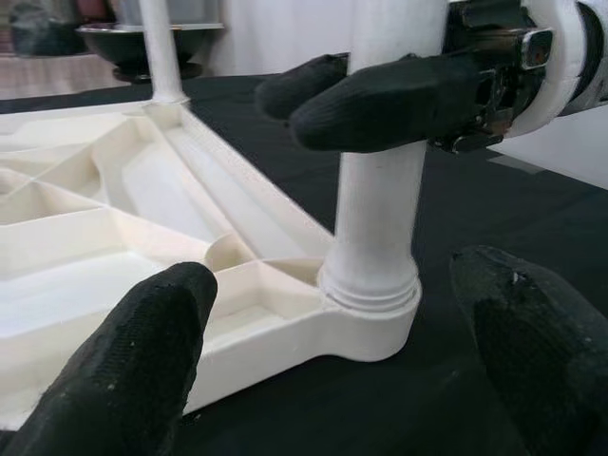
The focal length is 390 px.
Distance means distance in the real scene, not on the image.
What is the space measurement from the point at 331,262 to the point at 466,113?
0.09m

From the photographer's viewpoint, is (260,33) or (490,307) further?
(260,33)

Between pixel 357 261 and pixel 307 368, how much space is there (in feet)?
0.21

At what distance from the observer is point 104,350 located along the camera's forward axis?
0.06 m

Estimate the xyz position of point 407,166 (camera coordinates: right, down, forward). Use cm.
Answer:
(4.0, -2.5, 15.5)

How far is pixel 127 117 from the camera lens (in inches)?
17.53

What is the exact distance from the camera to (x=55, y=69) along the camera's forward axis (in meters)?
1.04

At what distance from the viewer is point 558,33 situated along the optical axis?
126 millimetres

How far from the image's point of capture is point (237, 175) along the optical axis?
344 millimetres

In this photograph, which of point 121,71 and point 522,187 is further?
point 121,71

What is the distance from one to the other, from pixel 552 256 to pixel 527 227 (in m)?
0.04

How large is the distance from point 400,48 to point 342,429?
157 millimetres

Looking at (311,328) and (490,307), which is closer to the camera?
(490,307)

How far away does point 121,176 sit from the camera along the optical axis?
1.149 feet

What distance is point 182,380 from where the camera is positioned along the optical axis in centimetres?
7.7

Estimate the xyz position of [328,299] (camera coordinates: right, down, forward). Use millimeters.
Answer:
(10, 34, 188)

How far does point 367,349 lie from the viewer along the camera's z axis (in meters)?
0.19
